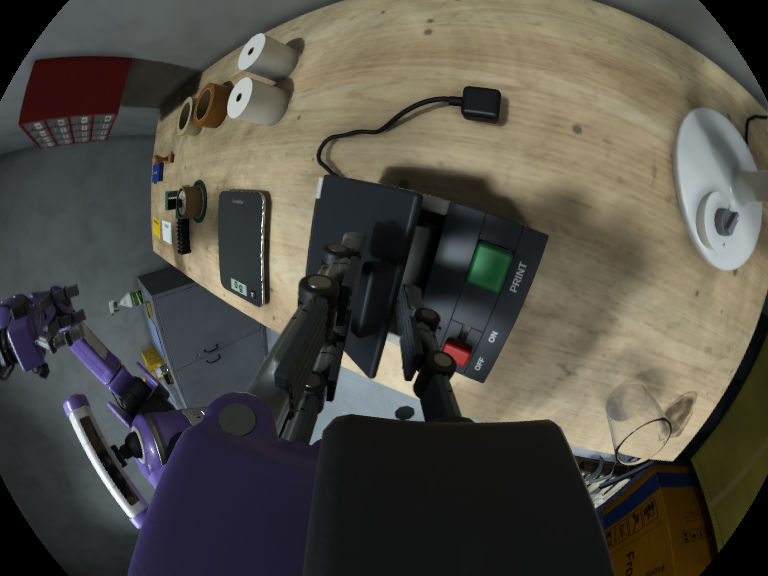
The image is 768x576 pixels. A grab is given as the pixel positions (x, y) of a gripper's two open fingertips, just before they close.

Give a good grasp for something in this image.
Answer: [[244, 125], [264, 77]]

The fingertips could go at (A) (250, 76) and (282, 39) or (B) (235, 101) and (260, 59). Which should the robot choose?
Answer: A

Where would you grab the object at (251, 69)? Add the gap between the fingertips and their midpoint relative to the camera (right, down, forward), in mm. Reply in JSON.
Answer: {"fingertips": [[251, 78], [278, 35]], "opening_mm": 90, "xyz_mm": [-200, -388, 274]}

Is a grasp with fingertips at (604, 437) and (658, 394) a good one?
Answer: Yes

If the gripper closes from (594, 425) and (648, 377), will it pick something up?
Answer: No

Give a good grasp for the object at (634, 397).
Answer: [[604, 435], [660, 395]]

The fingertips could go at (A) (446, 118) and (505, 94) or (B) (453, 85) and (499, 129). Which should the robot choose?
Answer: A

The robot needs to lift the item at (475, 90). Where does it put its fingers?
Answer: [[436, 93], [487, 140]]

